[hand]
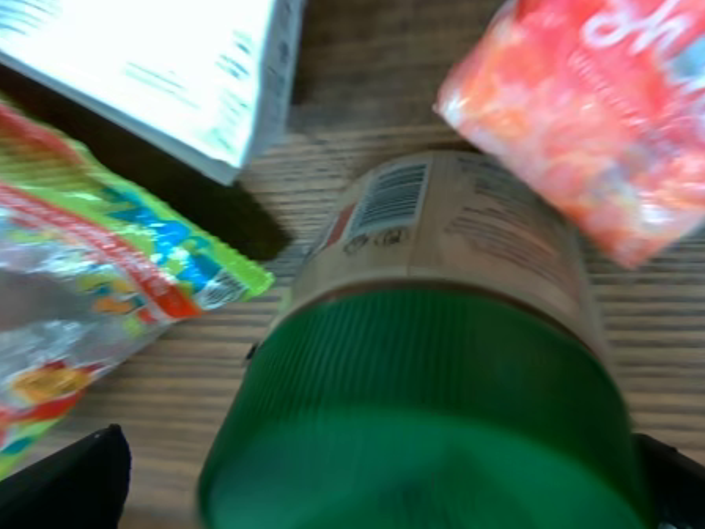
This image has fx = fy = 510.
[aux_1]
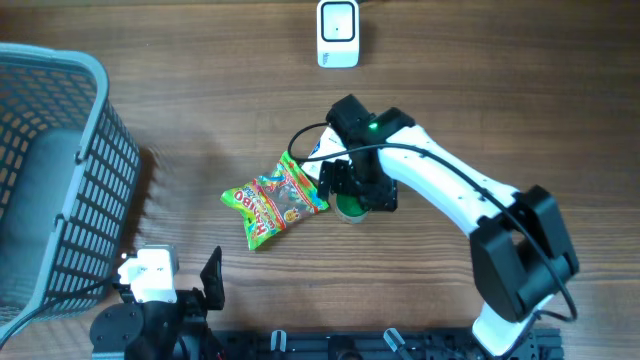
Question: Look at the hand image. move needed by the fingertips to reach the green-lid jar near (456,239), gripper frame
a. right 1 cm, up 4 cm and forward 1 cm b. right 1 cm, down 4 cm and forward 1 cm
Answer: a

